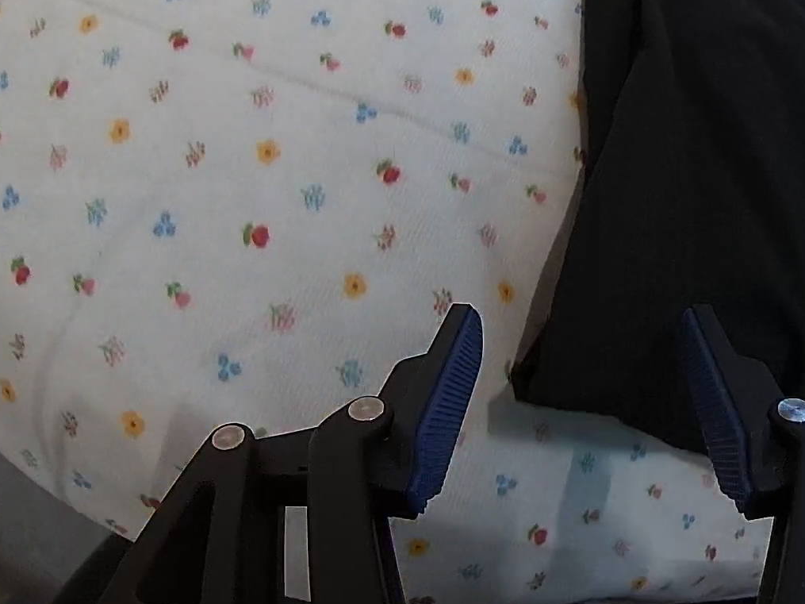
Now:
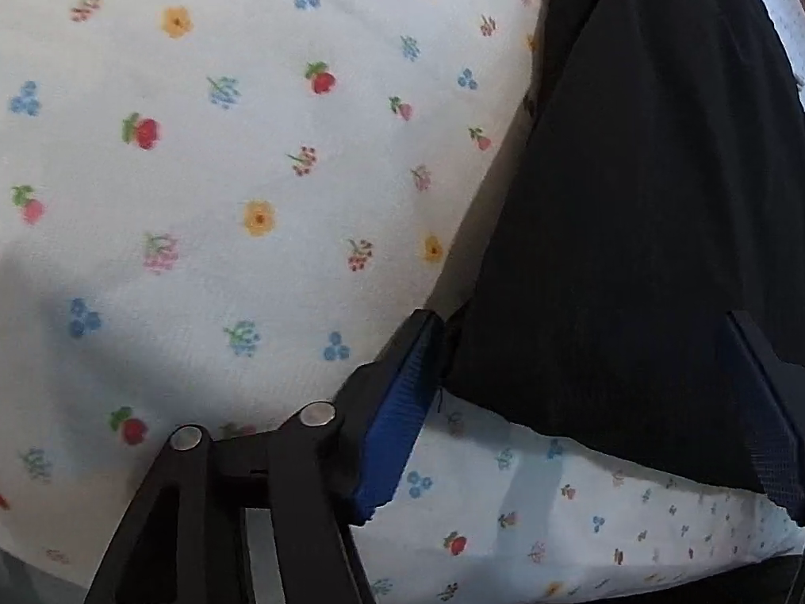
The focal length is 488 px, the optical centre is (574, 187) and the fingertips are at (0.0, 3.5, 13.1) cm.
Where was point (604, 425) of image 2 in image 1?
[679, 426]
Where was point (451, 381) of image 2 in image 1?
[531, 395]
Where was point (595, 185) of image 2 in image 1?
[644, 218]
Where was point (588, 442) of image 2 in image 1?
[674, 442]
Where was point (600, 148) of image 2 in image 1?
[645, 184]
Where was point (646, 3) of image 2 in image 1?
[679, 35]
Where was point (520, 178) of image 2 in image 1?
[578, 221]
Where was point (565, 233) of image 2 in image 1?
[620, 265]
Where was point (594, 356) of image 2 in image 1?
[657, 368]
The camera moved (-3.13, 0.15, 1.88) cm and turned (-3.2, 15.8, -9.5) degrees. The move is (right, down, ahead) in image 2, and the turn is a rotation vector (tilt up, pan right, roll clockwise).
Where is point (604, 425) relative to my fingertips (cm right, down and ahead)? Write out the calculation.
Same point in image 1: (679, 426)
Lens distortion: noticeable, but triangulation still works here
Corrected for the turn = (679, 426) rotated by (3.2, -15.8, 9.5) degrees = (505, 393)
Shift in x = 505 - 604 = -99 px
Pixels from centre = 505 - 574 = -69 px
Depth = (focal length × move right - pixels from centre × move ahead) / shift = (488 × (-3.13) - (-69) × 1.88) / (-99) = (-1527.44 - (-129.72)) / (-99) = -1397.72 / (-99) = 14.1 cm
Right of the camera ≈ 1.0 cm
Down from the camera ≈ 7.5 cm
Offset = (right, down, depth) - fingertips = (1.0, 7.5, 14.1) - (0.0, 3.5, 13.1) = (1.0, 4.0, 1.0) cm
Is that point where the fingertips would close? no
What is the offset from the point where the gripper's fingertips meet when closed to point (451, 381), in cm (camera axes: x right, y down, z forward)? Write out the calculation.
Same point in image 1: (531, 395)
Lens distortion: noticeable, but triangulation still works here
Corrected for the turn = (531, 395) rotated by (3.2, -15.8, 9.5) degrees = (357, 356)
Shift in x = 357 - 451 = -94 px
Pixels from centre = 357 - 574 = -217 px
Depth = (focal length × move right - pixels from centre × move ahead) / shift = (488 × (-3.13) - (-217) × 1.88) / (-94) = (-1527.44 - (-407.96)) / (-94) = -1119.48 / (-94) = 11.9 cm
Right of the camera ≈ -3.2 cm
Down from the camera ≈ 5.1 cm
Offset = (right, down, depth) - fingertips = (-3.2, 5.1, 11.9) - (0.0, 3.5, 13.1) = (-3.2, 1.6, -1.2) cm
Is that point where the fingertips would close? maybe
